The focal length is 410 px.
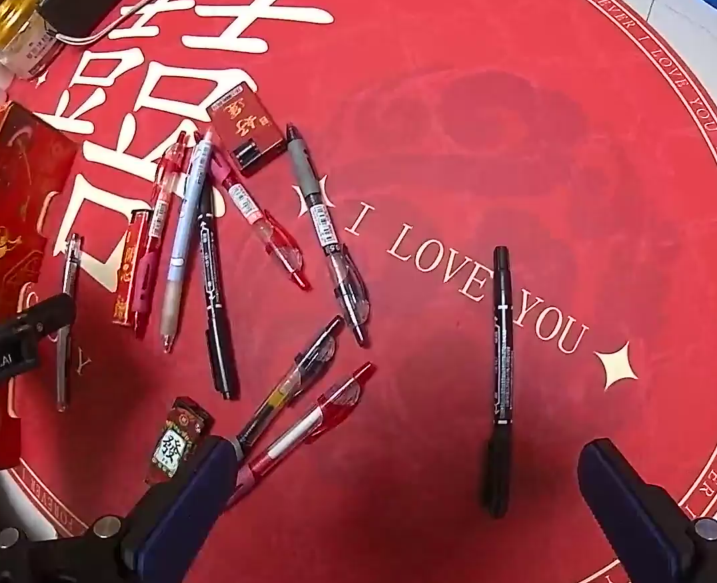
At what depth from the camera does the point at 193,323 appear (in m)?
0.236

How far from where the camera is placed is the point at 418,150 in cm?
22.8

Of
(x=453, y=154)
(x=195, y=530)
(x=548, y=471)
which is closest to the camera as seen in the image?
(x=195, y=530)

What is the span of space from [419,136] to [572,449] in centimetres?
19.6

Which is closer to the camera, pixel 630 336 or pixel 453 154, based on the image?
pixel 630 336

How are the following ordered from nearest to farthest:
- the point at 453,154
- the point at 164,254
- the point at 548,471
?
the point at 548,471 → the point at 453,154 → the point at 164,254

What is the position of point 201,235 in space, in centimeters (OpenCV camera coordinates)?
(-9.5, -3.4, 23.4)

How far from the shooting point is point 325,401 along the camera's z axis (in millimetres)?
202

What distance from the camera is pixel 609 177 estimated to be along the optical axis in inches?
8.05

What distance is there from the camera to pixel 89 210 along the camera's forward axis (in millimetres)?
274

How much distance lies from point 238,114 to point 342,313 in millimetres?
149

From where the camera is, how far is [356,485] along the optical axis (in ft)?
0.661

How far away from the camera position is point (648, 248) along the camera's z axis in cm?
19.3

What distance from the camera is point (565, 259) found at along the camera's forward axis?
7.95 inches

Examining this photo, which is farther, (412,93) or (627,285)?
(412,93)

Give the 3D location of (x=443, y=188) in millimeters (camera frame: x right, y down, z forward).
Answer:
(47, -58, 221)

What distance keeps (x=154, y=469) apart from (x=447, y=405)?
182mm

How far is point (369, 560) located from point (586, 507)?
0.125m

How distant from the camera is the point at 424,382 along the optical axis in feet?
0.673

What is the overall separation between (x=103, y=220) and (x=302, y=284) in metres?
0.181

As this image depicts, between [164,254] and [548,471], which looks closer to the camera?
[548,471]

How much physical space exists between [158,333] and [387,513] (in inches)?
6.89

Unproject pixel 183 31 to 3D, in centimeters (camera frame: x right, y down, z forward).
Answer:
(-16.4, -23.5, 29.4)
